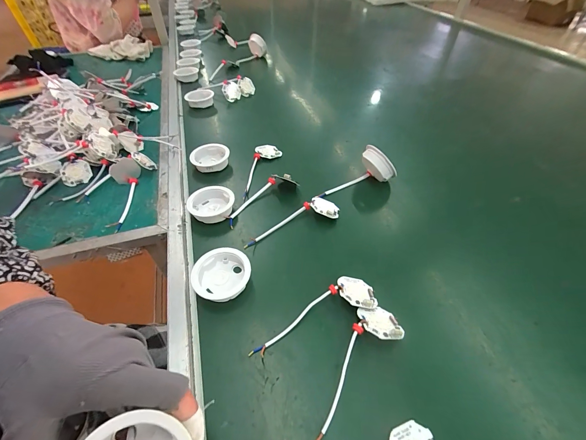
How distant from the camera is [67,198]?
1.621 feet

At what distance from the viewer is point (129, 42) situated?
39.01 inches

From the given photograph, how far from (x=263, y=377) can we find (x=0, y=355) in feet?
0.681

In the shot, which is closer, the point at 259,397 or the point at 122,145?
the point at 259,397

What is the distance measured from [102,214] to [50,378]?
0.369 metres

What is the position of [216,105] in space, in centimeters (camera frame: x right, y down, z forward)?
(-19.7, -29.3, 71.9)

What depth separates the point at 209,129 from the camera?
2.228ft

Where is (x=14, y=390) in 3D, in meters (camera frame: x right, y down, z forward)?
(-0.167, 0.102, 0.168)

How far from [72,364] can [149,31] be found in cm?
155.2

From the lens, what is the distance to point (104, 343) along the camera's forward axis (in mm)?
193

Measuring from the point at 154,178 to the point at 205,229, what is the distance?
7.31 inches

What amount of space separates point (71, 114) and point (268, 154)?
1.309 ft

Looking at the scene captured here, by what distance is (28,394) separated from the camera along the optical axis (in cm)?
16.7

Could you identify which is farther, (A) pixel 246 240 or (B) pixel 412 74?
(B) pixel 412 74

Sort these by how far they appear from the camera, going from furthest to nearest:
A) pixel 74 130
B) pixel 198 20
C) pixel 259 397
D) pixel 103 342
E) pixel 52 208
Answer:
pixel 198 20 → pixel 74 130 → pixel 52 208 → pixel 259 397 → pixel 103 342

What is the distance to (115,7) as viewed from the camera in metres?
1.104

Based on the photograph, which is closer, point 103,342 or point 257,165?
point 103,342

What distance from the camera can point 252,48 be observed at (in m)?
0.998

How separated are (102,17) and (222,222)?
1.052m

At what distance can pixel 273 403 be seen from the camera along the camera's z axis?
275 mm

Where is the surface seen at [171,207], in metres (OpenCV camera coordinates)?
(-0.194, -0.020, 0.449)

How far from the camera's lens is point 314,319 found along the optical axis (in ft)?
1.093

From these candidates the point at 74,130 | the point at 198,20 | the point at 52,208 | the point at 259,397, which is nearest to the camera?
the point at 259,397
